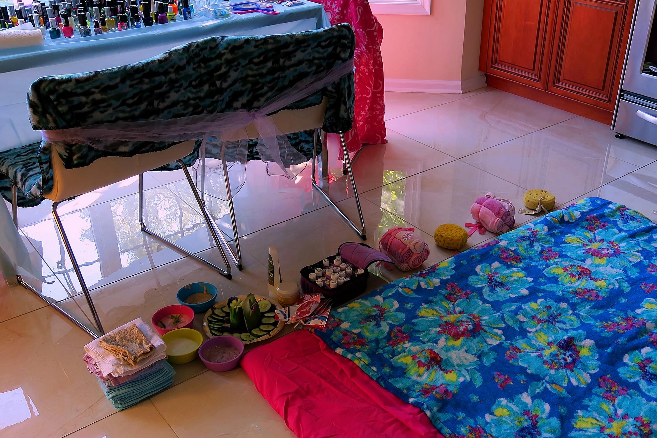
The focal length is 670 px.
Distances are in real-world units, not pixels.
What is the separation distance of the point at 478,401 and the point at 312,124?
47.2 inches

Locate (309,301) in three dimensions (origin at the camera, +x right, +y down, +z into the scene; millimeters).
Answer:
(-62, 275, 2202)

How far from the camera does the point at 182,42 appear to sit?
2.58m

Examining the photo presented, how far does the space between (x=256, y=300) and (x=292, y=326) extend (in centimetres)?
15

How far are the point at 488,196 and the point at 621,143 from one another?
1.21 meters

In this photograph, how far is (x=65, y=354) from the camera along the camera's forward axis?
2135 mm

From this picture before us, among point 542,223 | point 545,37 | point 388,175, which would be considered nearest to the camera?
point 542,223

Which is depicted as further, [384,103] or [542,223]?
[384,103]

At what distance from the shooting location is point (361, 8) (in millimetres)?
3125

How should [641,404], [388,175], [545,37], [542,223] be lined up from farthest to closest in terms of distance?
[545,37]
[388,175]
[542,223]
[641,404]

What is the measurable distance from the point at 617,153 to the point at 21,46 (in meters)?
2.74

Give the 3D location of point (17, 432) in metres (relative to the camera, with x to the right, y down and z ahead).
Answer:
(-0.85, 0.58, 1.86)

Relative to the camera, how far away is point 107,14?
8.51 feet

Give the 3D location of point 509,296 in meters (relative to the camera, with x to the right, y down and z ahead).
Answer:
(0.63, 0.27, 2.24)

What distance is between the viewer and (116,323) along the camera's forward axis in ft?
7.41

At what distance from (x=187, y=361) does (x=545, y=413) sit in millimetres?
1075

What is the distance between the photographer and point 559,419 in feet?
5.69

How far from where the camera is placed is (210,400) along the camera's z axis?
1.93 metres

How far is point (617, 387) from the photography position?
1.83 meters

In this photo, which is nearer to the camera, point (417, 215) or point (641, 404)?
point (641, 404)

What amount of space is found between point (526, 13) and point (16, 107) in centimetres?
278

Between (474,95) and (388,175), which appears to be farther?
(474,95)

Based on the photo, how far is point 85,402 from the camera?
1949 mm
